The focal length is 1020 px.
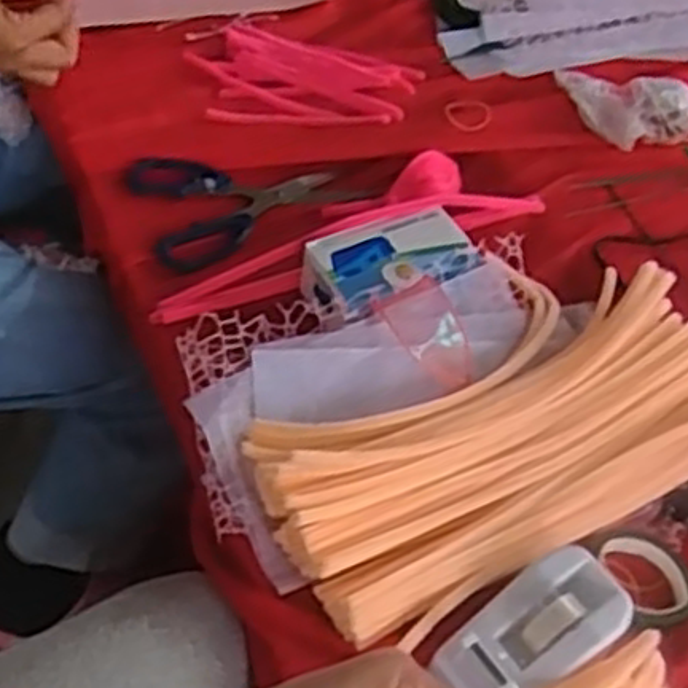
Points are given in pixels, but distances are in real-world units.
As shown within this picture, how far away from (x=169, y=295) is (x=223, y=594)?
0.208 m

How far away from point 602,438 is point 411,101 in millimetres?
347

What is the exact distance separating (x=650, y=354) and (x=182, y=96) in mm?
419

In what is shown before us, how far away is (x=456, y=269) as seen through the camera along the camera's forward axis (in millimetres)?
671

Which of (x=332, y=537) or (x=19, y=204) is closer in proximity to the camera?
(x=332, y=537)

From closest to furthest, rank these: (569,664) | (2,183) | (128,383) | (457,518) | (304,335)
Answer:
(569,664) → (457,518) → (304,335) → (128,383) → (2,183)

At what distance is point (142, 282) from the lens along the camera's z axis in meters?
0.698

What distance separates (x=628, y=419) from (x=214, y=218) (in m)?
0.319

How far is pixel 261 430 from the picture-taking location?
1.928 ft

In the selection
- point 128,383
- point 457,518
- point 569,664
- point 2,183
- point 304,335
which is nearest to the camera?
point 569,664

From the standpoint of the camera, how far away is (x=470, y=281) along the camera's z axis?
67.1 cm

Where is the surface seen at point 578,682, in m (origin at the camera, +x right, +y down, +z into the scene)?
(0.117, 0.169, 0.520)

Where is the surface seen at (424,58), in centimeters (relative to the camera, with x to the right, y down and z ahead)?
(6.9, -24.5, 86.1)

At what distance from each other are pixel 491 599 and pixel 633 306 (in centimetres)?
21.6

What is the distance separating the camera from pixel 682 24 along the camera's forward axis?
0.931m

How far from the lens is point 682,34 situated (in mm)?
921

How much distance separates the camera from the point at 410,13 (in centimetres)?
90.8

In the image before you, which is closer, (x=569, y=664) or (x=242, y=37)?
(x=569, y=664)

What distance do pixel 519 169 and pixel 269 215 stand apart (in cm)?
20.2

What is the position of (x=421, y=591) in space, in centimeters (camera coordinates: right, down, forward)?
(4.1, 13.1, 54.6)

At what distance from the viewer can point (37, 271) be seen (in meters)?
0.731

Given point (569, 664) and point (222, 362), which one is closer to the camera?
point (569, 664)

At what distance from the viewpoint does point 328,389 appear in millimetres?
622
